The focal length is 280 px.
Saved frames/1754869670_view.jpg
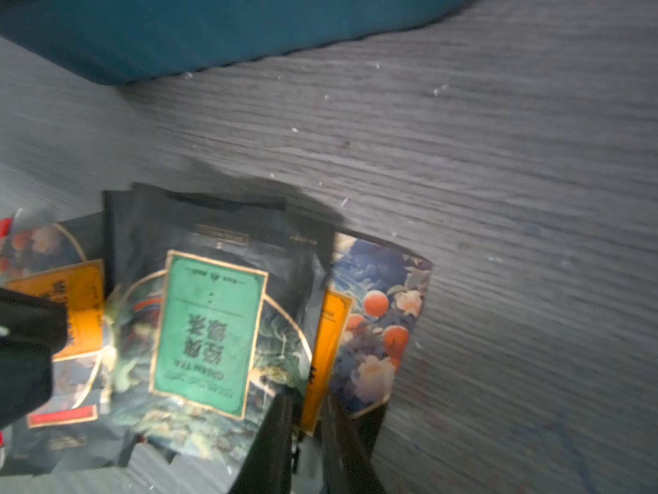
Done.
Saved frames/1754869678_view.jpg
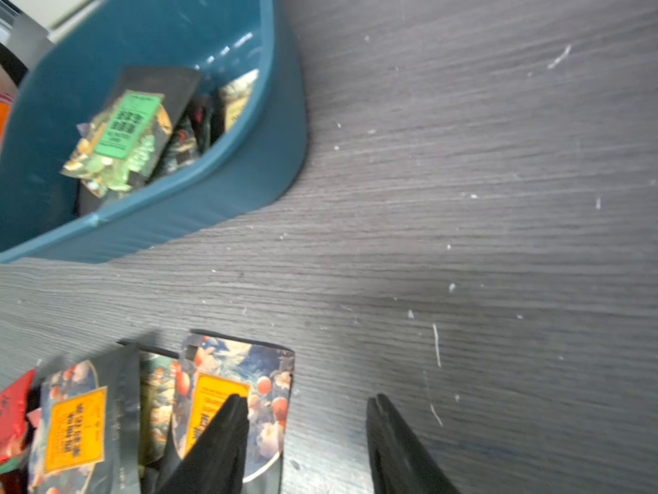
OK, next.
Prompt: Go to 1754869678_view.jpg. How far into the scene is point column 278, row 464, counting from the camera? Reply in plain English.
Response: Point column 278, row 464 sits about 137 mm away.

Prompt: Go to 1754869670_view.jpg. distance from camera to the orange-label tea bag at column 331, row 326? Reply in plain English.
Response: About 89 mm.

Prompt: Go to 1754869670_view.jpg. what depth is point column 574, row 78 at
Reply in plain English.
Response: Somewhere near 83 mm.

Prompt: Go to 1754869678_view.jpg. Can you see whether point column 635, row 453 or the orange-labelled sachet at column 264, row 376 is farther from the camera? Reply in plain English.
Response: I'd go with the orange-labelled sachet at column 264, row 376.

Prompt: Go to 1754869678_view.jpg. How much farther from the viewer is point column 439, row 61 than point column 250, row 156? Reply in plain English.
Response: The gap is 33 mm.

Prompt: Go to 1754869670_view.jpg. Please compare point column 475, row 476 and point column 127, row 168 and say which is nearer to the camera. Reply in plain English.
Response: Closer: point column 475, row 476

